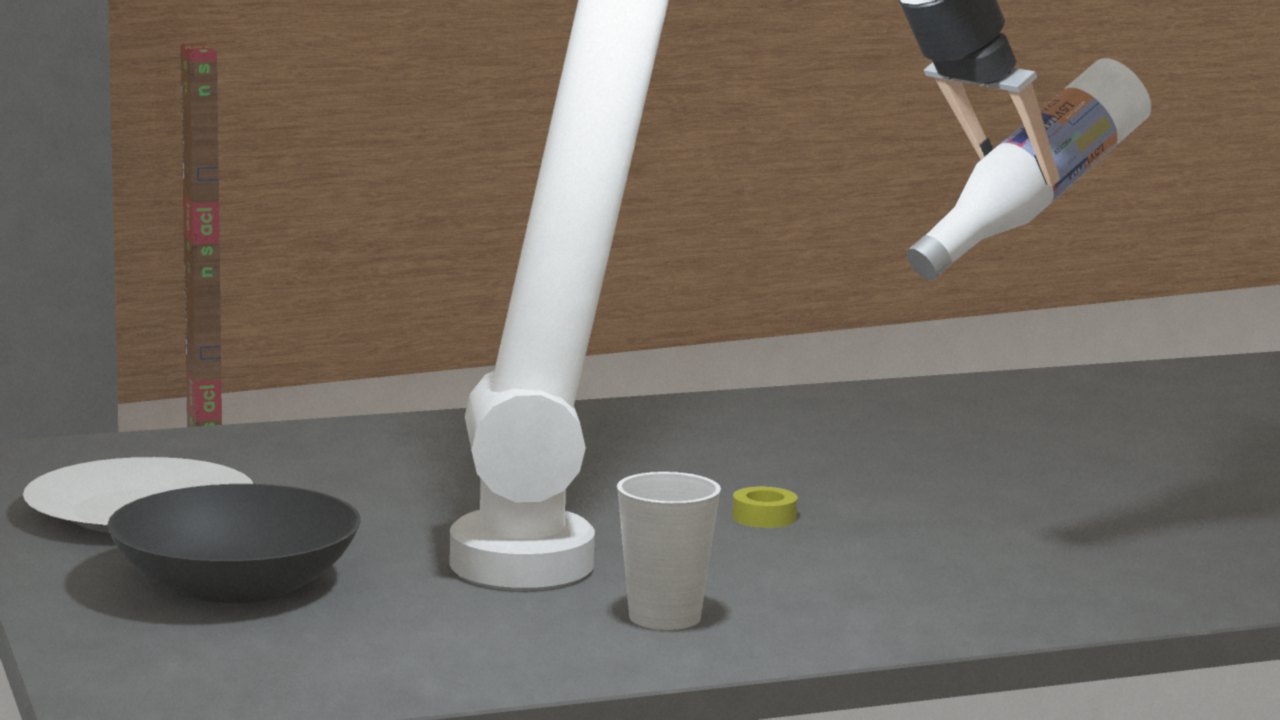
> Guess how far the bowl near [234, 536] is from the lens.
~2.09 meters.
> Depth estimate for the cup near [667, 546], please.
~1.93 meters.
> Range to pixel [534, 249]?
~2.00 meters.
